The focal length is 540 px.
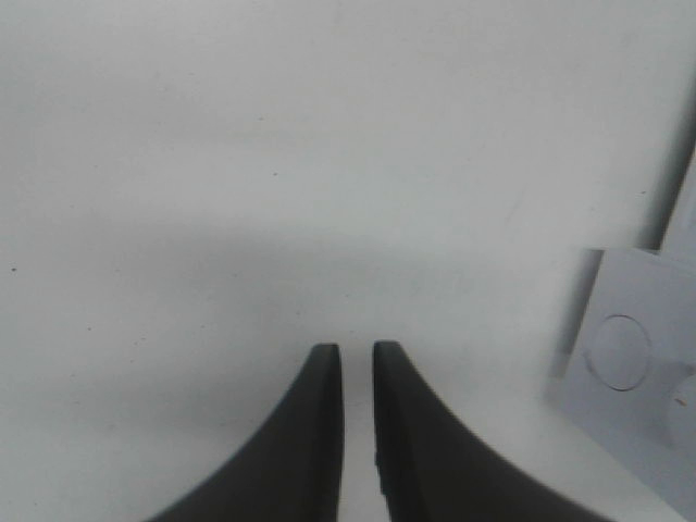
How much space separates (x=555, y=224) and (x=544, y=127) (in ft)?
0.167

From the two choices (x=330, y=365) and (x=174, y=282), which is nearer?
(x=330, y=365)

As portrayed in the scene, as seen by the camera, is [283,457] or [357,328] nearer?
[283,457]

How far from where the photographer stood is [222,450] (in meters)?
0.264

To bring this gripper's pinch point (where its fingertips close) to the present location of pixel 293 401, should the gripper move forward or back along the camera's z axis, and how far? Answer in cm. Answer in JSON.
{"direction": "back", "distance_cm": 3.1}

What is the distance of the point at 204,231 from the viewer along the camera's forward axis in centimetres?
23.3

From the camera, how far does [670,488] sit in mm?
227

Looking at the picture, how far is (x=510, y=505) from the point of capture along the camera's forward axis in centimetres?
6.4

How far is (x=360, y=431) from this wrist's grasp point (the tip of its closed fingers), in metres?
0.176

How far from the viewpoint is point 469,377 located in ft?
0.965

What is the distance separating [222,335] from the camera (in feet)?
0.813

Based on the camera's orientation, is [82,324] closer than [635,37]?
Yes

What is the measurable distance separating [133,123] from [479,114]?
0.493 ft

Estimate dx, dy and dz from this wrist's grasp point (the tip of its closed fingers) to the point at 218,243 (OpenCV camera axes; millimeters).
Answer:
(-56, -30, 115)

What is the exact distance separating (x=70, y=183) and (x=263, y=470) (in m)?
0.182

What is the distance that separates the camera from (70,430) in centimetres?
24.0

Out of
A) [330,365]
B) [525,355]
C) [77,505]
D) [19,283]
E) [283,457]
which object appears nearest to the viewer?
[283,457]

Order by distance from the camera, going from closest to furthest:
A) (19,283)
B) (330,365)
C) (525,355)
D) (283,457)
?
1. (283,457)
2. (330,365)
3. (19,283)
4. (525,355)

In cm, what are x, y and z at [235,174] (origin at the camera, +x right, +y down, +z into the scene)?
(-4.7, -2.8, 23.0)

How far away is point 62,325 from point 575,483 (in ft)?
0.996

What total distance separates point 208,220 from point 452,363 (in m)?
0.148

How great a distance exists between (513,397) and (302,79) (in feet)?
0.679

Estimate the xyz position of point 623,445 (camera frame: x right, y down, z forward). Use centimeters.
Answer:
(12.7, 9.4, 25.2)

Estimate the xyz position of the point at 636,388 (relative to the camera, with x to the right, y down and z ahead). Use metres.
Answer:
(0.132, 0.068, 0.252)

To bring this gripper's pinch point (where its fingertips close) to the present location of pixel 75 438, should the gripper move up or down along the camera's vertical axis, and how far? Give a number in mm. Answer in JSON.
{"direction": "down", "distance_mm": 56}

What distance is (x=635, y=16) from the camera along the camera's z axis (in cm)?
26.0

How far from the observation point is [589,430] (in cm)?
27.2
